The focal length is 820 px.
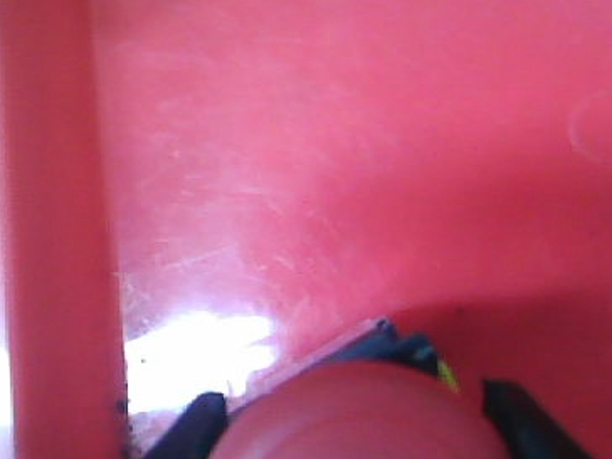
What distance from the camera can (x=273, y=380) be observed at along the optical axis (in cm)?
18.5

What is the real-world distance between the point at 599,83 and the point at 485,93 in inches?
1.03

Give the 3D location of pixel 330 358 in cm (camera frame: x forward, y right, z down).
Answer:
(16.6, 0.5, 2.6)

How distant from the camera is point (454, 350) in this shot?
0.597 ft

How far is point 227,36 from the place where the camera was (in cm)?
19.3

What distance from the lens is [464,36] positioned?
0.189 metres

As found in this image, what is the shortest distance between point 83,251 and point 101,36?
0.167ft

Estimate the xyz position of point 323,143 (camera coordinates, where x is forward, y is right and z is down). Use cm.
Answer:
(18.9, 0.4, -2.0)

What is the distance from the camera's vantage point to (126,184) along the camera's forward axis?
0.192 m

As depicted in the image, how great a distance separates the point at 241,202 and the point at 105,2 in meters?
0.057

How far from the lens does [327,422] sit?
0.087 meters

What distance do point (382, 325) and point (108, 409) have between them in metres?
0.063

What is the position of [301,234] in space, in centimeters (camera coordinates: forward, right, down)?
(18.8, -0.1, 0.1)

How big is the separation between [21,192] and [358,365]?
0.347 ft

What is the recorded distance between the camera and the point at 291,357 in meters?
0.186

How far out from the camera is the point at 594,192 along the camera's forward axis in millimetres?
183

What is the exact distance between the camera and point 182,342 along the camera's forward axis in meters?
0.188

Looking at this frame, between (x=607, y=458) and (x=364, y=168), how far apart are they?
3.29 inches
